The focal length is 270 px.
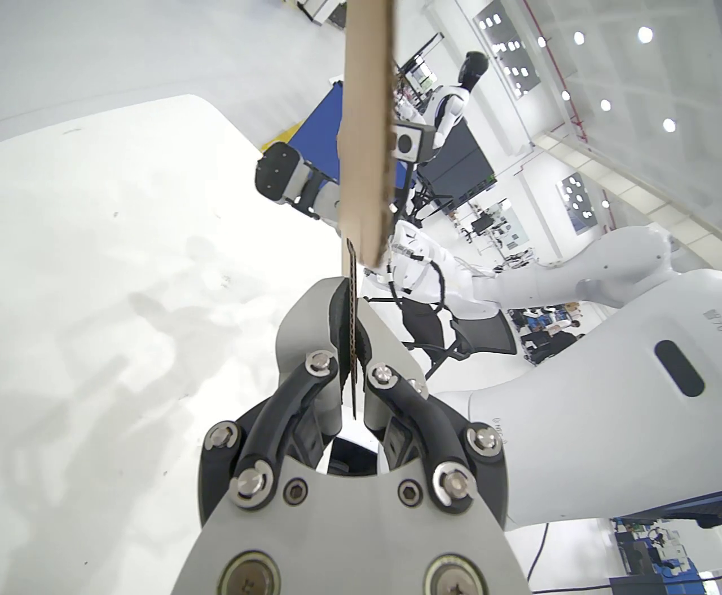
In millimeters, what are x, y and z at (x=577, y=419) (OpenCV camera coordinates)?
(291, 147, 332)

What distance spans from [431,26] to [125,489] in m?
7.155

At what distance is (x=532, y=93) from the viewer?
5.210m

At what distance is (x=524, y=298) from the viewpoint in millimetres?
505

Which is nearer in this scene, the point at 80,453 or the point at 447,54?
the point at 80,453

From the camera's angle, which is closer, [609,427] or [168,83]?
[609,427]

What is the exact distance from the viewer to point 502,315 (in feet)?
5.655

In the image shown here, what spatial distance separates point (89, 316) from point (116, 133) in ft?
1.032

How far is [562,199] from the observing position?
5591 millimetres

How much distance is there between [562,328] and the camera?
4.990 meters

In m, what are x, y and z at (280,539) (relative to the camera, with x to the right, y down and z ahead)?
(-0.014, 0.045, 0.050)

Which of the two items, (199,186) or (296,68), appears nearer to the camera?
(199,186)

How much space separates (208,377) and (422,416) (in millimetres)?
348

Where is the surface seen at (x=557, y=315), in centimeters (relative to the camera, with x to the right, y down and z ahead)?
(404.9, 19.4, 516.7)

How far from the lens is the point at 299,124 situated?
2688 mm

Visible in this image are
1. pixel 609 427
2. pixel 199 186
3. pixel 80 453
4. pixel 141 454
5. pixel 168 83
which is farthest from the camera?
pixel 168 83

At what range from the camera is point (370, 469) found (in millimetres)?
936

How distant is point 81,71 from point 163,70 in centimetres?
58.5

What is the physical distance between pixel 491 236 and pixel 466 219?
2.139 feet

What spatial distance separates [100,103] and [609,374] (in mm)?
2020

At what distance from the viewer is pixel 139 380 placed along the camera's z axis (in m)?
0.289

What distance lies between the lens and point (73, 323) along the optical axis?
0.265 metres

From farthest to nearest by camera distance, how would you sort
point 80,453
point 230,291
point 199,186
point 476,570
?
1. point 199,186
2. point 230,291
3. point 80,453
4. point 476,570
